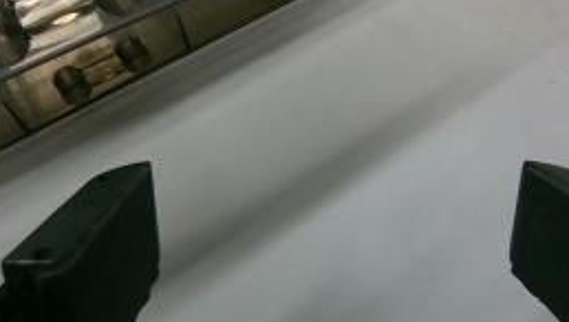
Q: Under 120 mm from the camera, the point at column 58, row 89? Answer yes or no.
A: No
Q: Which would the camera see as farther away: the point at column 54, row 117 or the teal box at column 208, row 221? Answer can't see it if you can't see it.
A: can't see it
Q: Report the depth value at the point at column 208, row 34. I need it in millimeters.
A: 211
